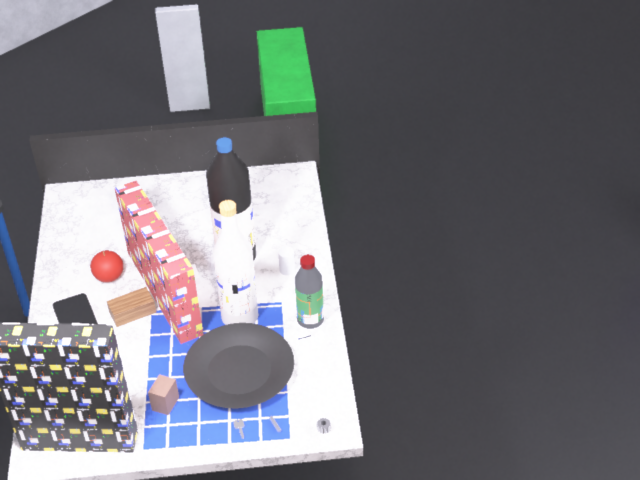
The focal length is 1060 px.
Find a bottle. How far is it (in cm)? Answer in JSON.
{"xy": [309, 294], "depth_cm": 207.2}
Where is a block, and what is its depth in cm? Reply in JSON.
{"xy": [163, 394], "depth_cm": 195.7}
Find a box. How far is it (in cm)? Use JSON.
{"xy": [159, 261], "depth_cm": 202.4}
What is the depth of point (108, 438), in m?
1.902
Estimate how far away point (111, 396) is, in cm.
181.8
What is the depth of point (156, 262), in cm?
205.3
